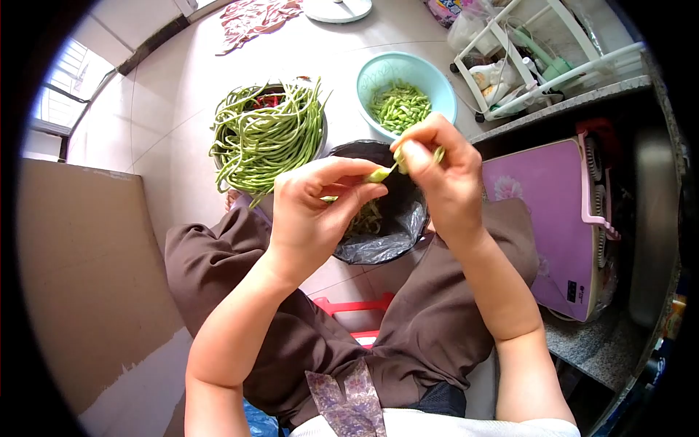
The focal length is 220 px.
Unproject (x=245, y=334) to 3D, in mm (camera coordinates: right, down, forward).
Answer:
(-112, 110, 186)

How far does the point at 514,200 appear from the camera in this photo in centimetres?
35.1

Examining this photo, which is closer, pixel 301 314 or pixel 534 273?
pixel 534 273

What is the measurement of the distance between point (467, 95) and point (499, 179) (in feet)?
1.517

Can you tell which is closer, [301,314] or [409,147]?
[409,147]

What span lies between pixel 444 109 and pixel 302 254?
744 mm

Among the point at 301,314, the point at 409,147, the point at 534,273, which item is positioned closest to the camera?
the point at 409,147

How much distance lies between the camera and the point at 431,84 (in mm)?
647

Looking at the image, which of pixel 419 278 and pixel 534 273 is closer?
pixel 534 273

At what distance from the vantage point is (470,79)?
2.190 ft

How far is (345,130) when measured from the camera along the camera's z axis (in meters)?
0.692

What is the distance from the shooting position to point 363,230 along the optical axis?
0.686 m

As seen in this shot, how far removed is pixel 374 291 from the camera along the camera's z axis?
0.738 m

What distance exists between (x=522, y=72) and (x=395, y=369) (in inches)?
33.89

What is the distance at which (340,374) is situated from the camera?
12.91 inches

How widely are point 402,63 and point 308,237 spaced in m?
0.764

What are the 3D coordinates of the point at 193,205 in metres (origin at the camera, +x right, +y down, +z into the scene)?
(-0.606, -0.075, 0.672)

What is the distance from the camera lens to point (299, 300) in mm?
453

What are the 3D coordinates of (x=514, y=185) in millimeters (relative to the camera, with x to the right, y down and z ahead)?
(441, -111, 503)

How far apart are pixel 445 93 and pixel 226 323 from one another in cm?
83.4

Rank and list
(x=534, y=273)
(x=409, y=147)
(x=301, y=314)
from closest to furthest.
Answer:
(x=409, y=147), (x=534, y=273), (x=301, y=314)

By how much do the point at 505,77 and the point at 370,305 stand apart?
0.964 m

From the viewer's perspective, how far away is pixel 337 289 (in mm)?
745
